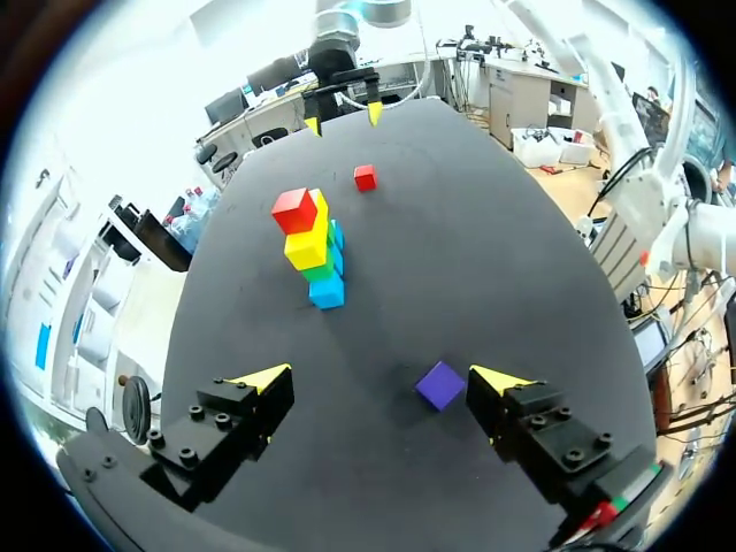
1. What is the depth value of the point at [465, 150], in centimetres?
39.9
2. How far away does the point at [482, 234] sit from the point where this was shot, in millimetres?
284
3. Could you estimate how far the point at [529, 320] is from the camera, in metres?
0.214
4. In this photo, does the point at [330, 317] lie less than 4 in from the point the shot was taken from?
no
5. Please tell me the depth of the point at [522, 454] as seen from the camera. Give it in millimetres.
50
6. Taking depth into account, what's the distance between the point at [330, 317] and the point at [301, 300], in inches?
1.9
